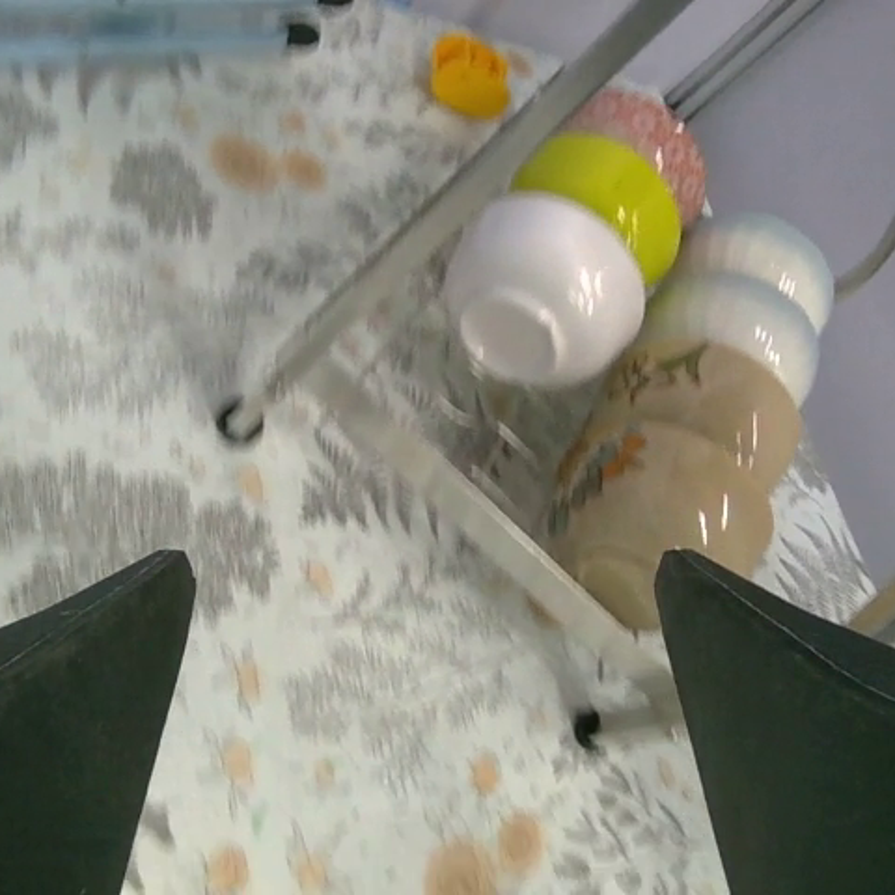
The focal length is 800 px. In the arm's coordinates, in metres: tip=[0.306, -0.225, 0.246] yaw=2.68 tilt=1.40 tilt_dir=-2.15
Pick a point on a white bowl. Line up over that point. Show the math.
White bowl: pixel (543, 288)
Going straight down, the gripper lands at: (110, 729)
Error right in the picture ≈ 0.136 m
Error up in the picture ≈ 0.204 m
Picture right, in the arm's axes = (cos(yaw), sin(yaw)) = (cos(2.68), sin(2.68)) = (-0.895, 0.445)
Picture up, in the arm's axes = (-sin(yaw), cos(yaw)) = (-0.445, -0.895)
Move = error right × picture right + error up × picture up = 0.136 × (-0.895, 0.445) + 0.204 × (-0.445, -0.895) = (-0.213, -0.122) m
Goal = tip + move = (0.306, -0.225) + (-0.213, -0.122) = (0.093, -0.347) m
Distance to move = √((-0.213)² + (-0.122)²) = 0.245 m
Lined up already (within 0.02 m)? 0.245 ≥ 0.02, so no
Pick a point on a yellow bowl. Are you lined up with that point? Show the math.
Yellow bowl: pixel (586, 168)
Going straight down, the gripper lands at: (110, 729)
Error right in the picture ≈ 0.166 m
Error up in the picture ≈ 0.295 m
Picture right, in the arm's axes = (cos(yaw), sin(yaw)) = (cos(2.68), sin(2.68)) = (-0.895, 0.445)
Picture up, in the arm's axes = (-sin(yaw), cos(yaw)) = (-0.445, -0.895)
Move = error right × picture right + error up × picture up = 0.166 × (-0.895, 0.445) + 0.295 × (-0.445, -0.895) = (-0.280, -0.190) m
Goal = tip + move = (0.306, -0.225) + (-0.280, -0.190) = (0.026, -0.415) m
Distance to move = √((-0.280)² + (-0.190)²) = 0.338 m
Lined up (within 0.02 m)? 0.338 ≥ 0.02, so no
